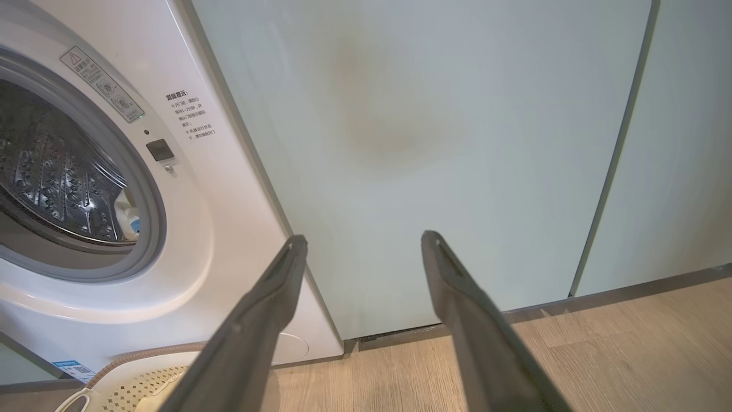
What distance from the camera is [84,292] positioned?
431 mm

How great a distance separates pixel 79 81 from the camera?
10.36 inches

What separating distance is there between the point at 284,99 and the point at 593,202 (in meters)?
0.416

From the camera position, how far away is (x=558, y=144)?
1.051 ft

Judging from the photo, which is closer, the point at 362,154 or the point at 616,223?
the point at 362,154

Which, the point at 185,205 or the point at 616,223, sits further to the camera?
the point at 616,223

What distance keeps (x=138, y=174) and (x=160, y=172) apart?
2.6 cm

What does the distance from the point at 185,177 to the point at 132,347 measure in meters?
0.395

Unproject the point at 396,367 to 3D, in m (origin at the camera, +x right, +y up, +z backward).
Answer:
(0.057, -0.306, -0.528)

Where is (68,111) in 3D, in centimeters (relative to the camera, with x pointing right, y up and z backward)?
(-31.6, 10.1, -27.6)

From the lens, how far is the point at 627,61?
27.5 centimetres

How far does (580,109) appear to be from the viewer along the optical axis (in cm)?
29.9

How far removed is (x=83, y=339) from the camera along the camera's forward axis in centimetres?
47.1

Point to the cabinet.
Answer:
[429,143]

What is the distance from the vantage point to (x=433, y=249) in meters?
0.091

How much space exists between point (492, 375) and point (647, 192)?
0.481m

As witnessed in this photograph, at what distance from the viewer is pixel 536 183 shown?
348 mm
